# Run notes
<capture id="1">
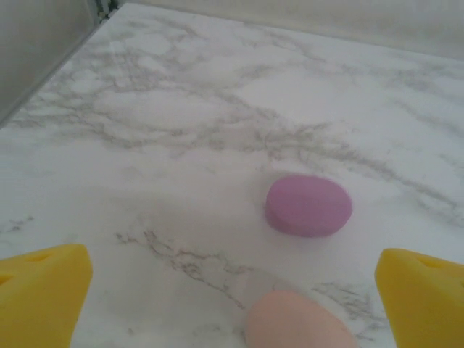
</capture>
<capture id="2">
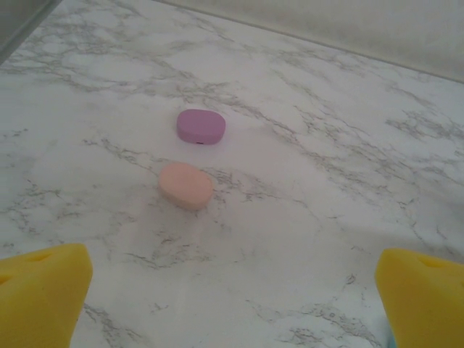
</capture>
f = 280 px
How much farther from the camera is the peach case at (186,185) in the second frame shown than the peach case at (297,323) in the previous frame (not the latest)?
14.2 centimeters

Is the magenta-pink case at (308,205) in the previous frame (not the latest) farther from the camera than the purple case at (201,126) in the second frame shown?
no

